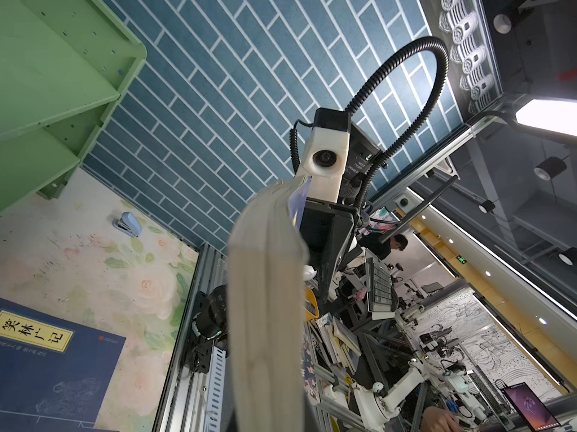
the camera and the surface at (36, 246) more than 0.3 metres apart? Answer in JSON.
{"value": true}
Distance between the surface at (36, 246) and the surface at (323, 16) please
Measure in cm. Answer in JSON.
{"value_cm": 73.2}
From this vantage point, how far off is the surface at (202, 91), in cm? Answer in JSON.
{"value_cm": 62.1}
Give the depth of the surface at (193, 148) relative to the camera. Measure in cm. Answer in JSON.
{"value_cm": 68.0}
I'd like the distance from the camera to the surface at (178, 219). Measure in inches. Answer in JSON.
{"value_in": 30.6}
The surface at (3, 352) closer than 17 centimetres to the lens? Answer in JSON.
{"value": false}
